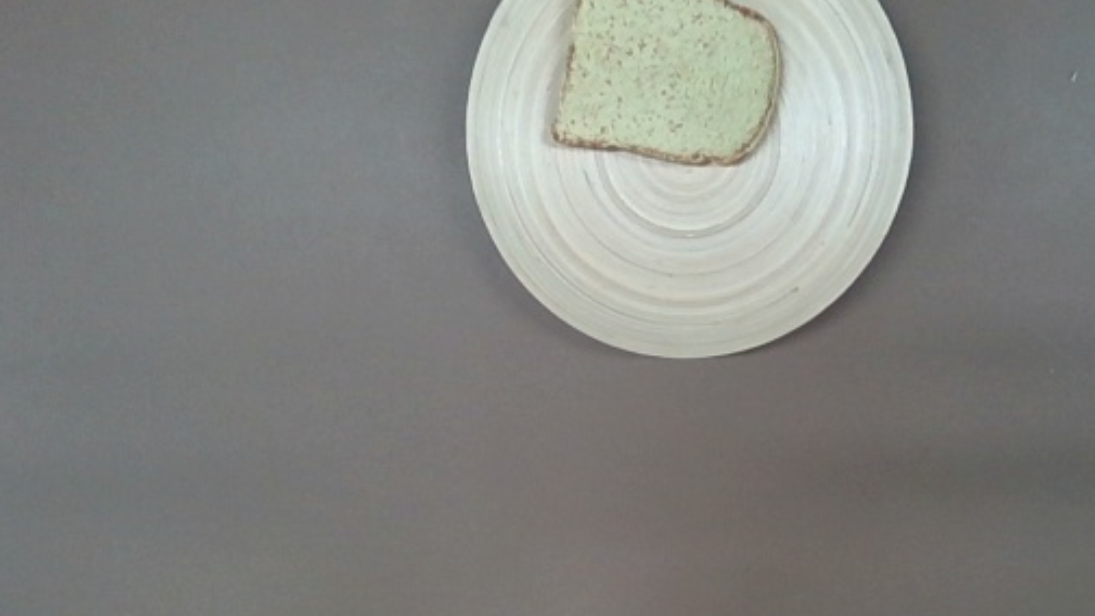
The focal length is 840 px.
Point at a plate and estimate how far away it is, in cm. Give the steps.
Location: (662, 259)
Endpoints: (467, 124), (911, 124)
Apparent span = 911 − 467 = 444 px
Actual span ≈ 30.1 cm
Depth = focal length × actual span ÷ apparent span = 840 × 30.1 ÷ 444 = 56.9 cm
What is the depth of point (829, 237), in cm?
58.4
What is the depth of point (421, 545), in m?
0.680
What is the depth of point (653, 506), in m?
0.661
